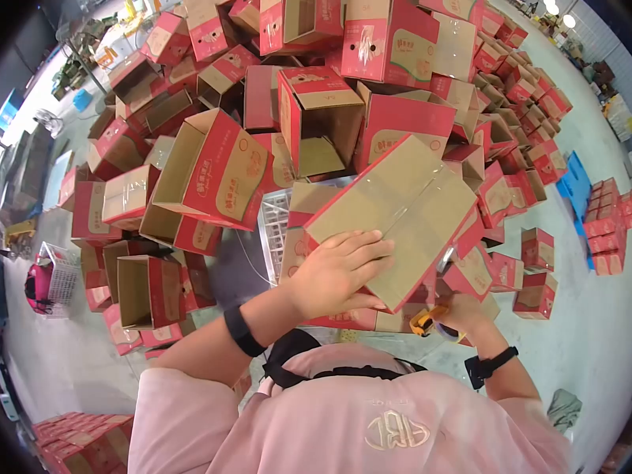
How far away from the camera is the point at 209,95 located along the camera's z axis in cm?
100.6

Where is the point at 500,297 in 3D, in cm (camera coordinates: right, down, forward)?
(141.4, 46.5, 142.7)

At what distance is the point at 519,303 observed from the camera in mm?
1209

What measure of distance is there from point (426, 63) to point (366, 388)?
0.868 meters

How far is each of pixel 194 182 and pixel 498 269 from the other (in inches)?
54.48

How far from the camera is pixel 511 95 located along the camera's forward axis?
133.8cm

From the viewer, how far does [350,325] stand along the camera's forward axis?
0.581 metres

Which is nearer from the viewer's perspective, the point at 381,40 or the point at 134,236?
the point at 381,40

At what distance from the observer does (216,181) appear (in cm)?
56.2

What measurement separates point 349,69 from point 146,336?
1.478 meters

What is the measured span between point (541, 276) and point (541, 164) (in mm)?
837

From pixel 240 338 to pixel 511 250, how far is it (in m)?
2.024

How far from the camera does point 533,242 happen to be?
1261 millimetres

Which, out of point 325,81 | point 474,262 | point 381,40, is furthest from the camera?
point 474,262

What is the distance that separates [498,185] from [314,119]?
1.002 m

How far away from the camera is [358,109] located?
0.609 metres

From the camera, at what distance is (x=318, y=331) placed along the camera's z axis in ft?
4.153

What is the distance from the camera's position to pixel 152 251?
2.988ft

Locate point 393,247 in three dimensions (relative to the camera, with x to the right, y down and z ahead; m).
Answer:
(0.107, 0.014, 0.322)

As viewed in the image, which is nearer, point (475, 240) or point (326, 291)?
point (326, 291)

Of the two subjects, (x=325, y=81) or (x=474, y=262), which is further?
(x=474, y=262)

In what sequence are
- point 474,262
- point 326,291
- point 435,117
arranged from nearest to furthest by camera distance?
1. point 326,291
2. point 435,117
3. point 474,262

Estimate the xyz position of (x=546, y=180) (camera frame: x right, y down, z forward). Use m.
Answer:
(1.707, -0.442, 1.149)
